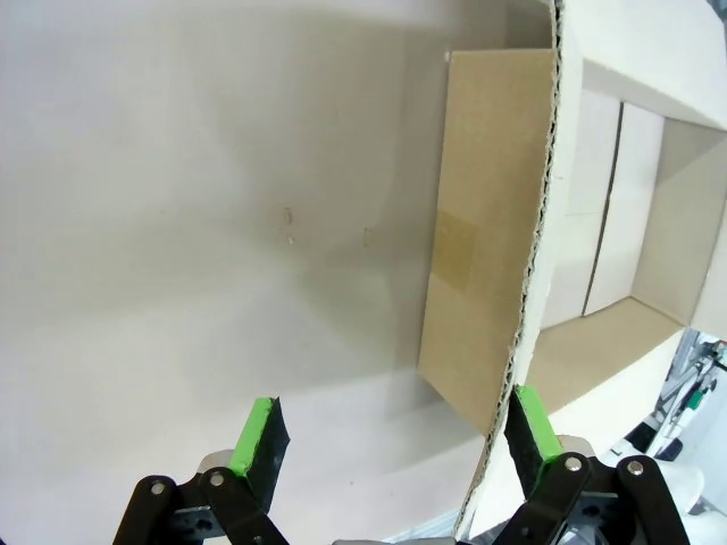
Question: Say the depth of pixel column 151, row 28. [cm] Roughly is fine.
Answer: About 16 cm.

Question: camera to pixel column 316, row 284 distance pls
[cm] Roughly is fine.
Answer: About 27 cm.

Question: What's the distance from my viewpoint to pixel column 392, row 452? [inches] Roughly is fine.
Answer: About 15 in.

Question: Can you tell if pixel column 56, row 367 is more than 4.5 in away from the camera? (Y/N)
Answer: Y.

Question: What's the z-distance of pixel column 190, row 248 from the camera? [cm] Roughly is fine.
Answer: About 22 cm.

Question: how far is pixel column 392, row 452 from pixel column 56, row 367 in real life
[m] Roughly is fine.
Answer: About 0.30 m.

